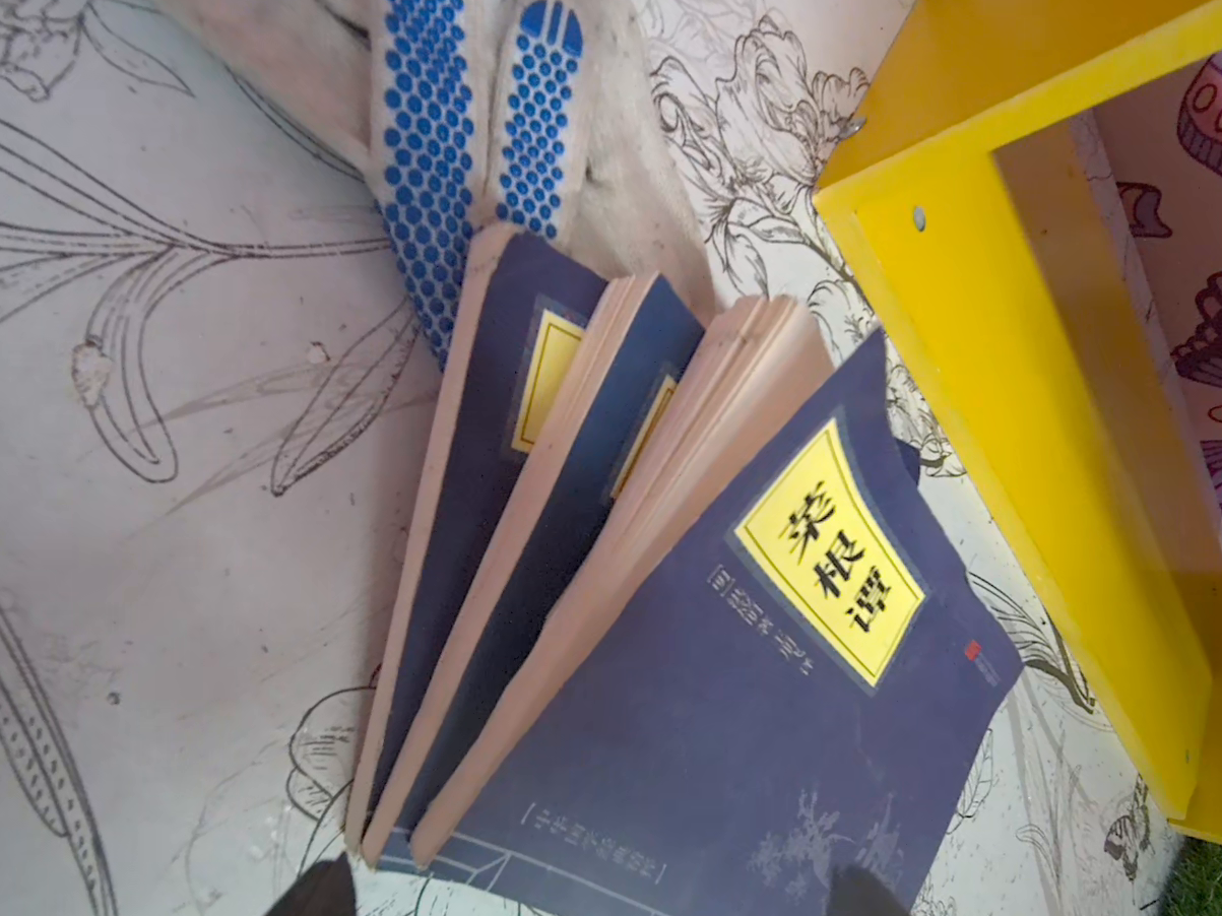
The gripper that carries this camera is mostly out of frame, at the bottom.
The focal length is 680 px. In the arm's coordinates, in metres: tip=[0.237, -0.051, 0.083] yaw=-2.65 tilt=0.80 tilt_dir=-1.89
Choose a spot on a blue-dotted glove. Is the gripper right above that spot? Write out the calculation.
Blue-dotted glove: at (431, 131)
Spot straight below the gripper: (437, 813)
Gap right in the image: about 0.004 m
Gap up in the image: about 0.132 m
Image right, in the arm's axes = (cos(yaw), sin(yaw)) = (cos(-2.65), sin(-2.65)) = (-0.882, -0.472)
Image up, in the arm's axes = (-sin(yaw), cos(yaw)) = (0.472, -0.882)
Move = gap right * image right + gap up * image up = 0.004 * (-0.882, -0.472) + 0.132 * (0.472, -0.882) = (0.059, -0.118) m
New position = tip + move = (0.237, -0.051) + (0.059, -0.118) = (0.296, -0.169) m
Distance to move = sqrt(0.059^2 + (-0.118)^2) = 0.132 m
Lined up (within 0.02 m)? 0.132 >= 0.02, so no
